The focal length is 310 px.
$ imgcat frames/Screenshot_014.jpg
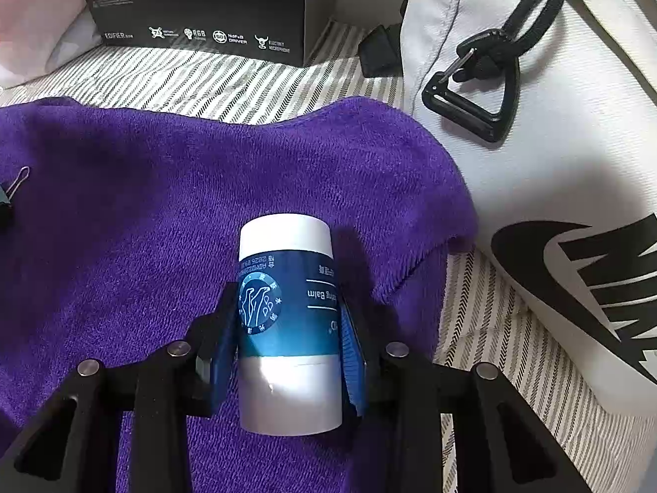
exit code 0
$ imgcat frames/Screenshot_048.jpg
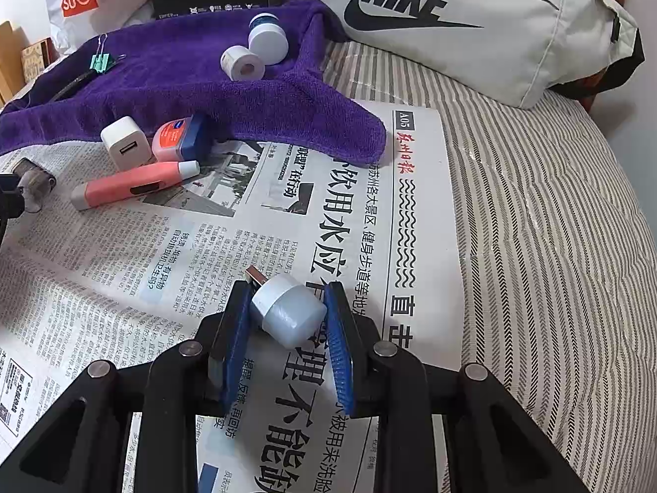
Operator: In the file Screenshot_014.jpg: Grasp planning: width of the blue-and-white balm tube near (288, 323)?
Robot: 0.032 m
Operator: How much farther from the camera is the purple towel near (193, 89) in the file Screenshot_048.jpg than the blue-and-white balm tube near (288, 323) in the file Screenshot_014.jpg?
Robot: 0.087 m
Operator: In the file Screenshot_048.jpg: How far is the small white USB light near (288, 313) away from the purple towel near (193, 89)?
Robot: 0.148 m
